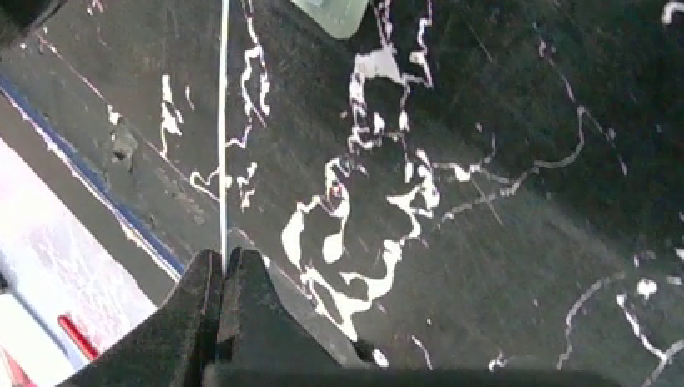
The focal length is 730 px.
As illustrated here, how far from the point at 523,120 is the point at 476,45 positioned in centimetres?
1.8

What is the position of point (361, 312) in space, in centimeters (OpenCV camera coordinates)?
(0.5, 3.8, 23.2)

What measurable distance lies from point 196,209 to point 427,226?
120mm

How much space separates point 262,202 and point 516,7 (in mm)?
123

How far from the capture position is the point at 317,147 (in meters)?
0.20

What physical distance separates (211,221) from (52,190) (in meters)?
0.18

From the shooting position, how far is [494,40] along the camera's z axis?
0.472 feet

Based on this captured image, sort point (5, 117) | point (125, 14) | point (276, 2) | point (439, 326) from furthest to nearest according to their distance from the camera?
point (5, 117) > point (125, 14) > point (439, 326) > point (276, 2)

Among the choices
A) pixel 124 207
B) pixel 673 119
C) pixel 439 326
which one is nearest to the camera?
pixel 673 119

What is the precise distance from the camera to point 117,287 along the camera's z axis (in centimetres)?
41.1

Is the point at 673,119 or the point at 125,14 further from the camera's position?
the point at 125,14

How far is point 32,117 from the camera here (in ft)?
1.18

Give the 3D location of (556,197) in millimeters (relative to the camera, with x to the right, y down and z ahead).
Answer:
(44, 1, 154)

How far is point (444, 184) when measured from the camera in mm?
175

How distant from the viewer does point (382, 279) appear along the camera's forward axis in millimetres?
214

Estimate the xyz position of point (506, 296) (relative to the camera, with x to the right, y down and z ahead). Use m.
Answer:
(0.039, 0.025, 0.181)

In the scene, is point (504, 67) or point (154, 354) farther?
point (504, 67)

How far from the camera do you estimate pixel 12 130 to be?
395mm

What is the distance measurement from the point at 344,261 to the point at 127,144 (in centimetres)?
11.9

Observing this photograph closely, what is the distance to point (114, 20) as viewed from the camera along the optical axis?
245mm

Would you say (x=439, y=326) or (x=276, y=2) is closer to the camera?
(x=276, y=2)

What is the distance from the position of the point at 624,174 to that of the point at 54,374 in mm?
645

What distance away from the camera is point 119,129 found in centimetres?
29.0
